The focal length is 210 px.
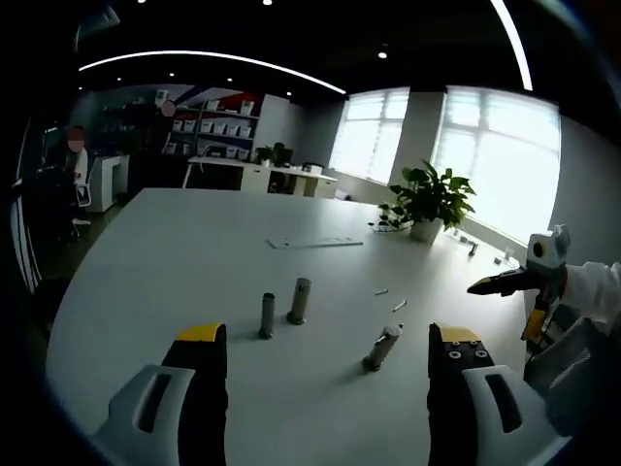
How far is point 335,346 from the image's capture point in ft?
0.782

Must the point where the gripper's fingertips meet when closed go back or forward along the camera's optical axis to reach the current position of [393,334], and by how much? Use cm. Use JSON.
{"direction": "forward", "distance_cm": 7.4}

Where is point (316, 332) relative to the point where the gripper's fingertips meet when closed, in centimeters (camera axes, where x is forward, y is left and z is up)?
(14.0, 1.3, -7.0)

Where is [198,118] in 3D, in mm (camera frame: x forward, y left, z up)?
(3671, 3012, 2839)

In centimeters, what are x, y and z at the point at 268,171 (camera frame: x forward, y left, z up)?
(277.1, 79.2, 93.9)

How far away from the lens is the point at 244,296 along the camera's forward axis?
28.5cm

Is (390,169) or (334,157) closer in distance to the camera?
(390,169)

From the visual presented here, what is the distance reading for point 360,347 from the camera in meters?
0.244

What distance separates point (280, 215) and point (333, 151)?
3982 millimetres

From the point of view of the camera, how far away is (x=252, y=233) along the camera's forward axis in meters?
0.508

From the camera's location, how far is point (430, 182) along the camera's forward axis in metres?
0.822

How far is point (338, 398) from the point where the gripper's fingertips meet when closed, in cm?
12.1

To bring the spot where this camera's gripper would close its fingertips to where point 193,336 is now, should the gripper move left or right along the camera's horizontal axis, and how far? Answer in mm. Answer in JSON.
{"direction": "left", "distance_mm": 69}

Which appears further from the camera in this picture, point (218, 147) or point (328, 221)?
point (218, 147)

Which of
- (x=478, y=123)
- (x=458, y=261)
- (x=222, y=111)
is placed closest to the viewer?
(x=458, y=261)

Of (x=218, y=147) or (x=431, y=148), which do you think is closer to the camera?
(x=431, y=148)

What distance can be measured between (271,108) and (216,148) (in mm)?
1768

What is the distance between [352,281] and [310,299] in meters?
0.117

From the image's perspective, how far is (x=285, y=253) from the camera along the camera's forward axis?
450 mm

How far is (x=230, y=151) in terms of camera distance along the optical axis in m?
4.446

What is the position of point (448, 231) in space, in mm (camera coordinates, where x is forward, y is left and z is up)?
(1395, -974, 42)

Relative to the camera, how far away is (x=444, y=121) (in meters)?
2.200

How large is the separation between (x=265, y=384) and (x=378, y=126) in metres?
3.910

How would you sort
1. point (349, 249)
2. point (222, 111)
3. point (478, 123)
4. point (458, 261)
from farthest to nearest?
point (222, 111), point (478, 123), point (458, 261), point (349, 249)

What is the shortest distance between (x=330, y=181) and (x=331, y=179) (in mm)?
54

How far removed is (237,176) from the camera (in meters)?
2.816

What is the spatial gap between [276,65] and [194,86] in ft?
8.341
